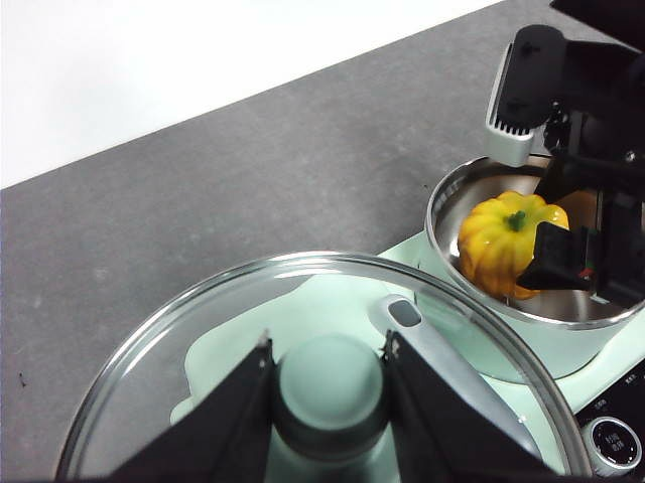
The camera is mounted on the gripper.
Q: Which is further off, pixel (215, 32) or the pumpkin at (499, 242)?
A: Pixel (215, 32)
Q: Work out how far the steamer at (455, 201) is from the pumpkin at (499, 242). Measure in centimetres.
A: 5.4cm
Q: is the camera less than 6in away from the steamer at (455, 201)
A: No
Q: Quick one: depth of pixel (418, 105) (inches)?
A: 25.6in
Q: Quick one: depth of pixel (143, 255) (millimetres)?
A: 494mm
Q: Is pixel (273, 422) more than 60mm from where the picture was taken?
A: Yes
